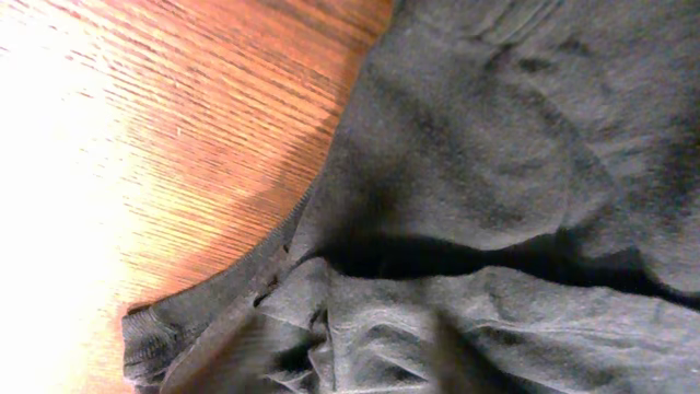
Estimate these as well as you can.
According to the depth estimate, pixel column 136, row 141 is 9 centimeters from the camera.
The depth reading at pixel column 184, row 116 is 9 centimeters.
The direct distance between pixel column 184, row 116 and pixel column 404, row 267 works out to 8 centimeters.
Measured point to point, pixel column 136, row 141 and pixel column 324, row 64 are 5 centimeters apart.
